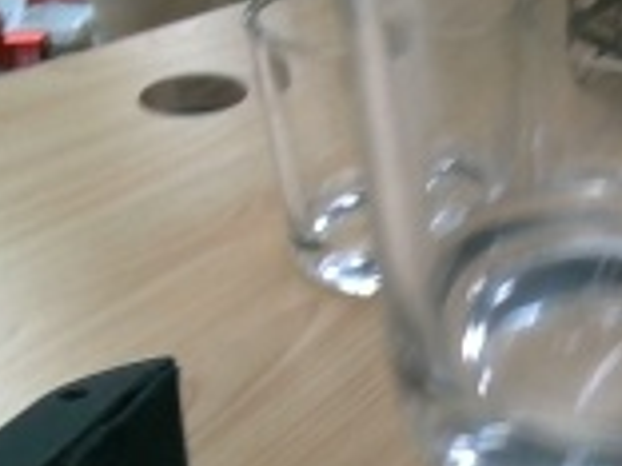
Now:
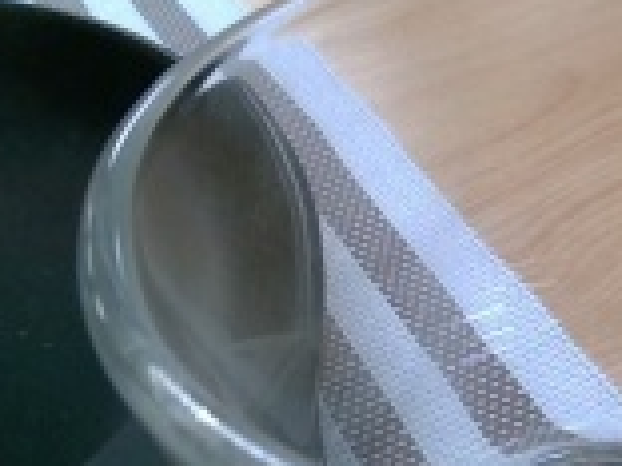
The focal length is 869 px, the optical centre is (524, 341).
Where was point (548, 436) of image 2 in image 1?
out of view
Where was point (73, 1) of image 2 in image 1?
out of view
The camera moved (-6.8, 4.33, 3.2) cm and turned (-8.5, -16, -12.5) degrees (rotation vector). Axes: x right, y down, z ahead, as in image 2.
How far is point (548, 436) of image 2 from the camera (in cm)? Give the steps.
Match in image 1: out of view, so can't triangulate
Depth ≈ 13.6 cm
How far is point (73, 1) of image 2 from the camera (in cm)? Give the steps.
Match in image 1: out of view, so can't triangulate
Depth ≈ 24.4 cm
